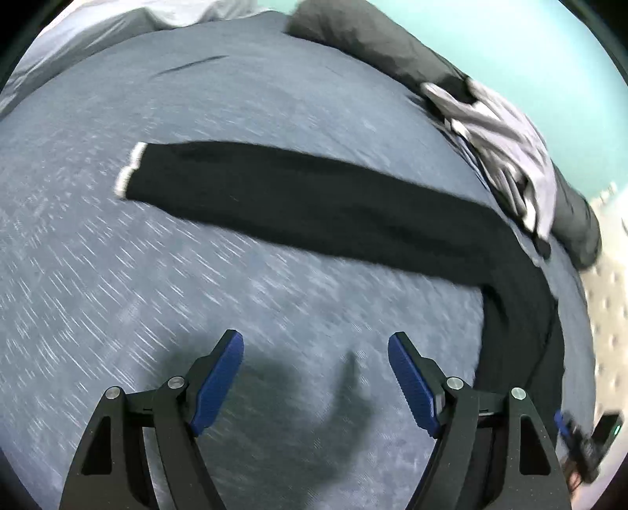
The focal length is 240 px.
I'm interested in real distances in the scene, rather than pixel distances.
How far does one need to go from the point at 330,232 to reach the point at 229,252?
0.278 ft

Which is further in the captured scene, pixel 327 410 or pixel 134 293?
pixel 327 410

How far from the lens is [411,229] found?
23.5cm

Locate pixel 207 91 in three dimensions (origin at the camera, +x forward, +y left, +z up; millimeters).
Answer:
(241, 144, 233)

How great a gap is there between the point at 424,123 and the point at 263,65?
404 millimetres

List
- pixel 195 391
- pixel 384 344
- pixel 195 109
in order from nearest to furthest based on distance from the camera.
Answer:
pixel 195 391 → pixel 384 344 → pixel 195 109

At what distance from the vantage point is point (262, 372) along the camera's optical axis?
0.139 m

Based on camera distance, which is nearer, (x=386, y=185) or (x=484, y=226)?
(x=386, y=185)

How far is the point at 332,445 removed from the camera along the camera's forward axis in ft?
0.434

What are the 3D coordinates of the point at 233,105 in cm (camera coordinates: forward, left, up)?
(24.3, 10.1, 19.9)

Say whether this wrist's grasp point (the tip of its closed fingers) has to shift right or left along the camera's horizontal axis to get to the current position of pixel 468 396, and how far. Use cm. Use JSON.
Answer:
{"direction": "right", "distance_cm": 5.1}

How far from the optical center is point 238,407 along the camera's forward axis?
0.122 m

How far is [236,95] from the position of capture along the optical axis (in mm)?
257

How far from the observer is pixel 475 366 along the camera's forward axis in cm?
21.6

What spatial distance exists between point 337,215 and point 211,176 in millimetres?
114

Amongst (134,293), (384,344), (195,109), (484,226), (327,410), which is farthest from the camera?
(484,226)

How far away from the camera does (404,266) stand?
22.0 centimetres

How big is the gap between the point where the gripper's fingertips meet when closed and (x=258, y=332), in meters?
0.041

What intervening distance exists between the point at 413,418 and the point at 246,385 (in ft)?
0.468

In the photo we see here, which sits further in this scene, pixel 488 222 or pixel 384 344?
pixel 488 222

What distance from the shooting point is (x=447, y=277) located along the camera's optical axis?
0.793 ft

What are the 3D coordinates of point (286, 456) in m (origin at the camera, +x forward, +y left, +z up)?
(0.118, 0.018, -0.123)

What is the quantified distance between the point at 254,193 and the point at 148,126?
0.153 meters

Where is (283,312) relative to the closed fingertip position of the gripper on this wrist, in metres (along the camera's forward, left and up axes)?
(0.031, 0.020, 0.002)

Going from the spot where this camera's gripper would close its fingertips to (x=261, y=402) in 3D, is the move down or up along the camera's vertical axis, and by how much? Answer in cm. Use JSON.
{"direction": "down", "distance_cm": 5.1}

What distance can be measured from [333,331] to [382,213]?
12.7 centimetres

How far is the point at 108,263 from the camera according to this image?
12.0 cm
